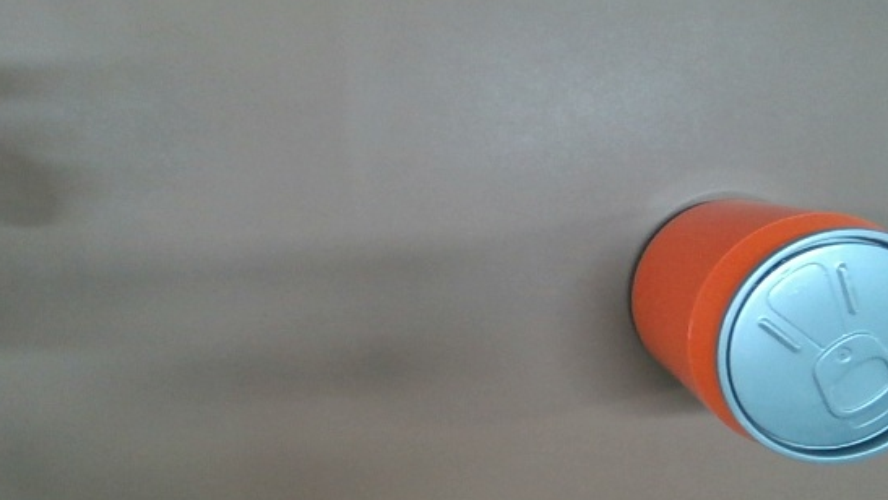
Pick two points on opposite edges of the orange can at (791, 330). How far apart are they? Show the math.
Real size ≈ 16.4 cm
Opposite edges: (740, 433), (849, 215)
Size in pixels = sqrt((849 - 740)^2 + (433 - 215)^2) = 244 px
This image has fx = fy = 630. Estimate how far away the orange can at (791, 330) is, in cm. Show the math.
Depth = focal length * real size / size in pixels = 630 * 16.4 / 244 = 42.3 cm
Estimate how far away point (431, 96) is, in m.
0.575
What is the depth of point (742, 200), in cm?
56.2
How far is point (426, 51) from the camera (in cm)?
56.6
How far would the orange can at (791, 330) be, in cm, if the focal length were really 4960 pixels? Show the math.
Depth = focal length * real size / size in pixels = 4960 * 16.4 / 244 = 333.4 cm
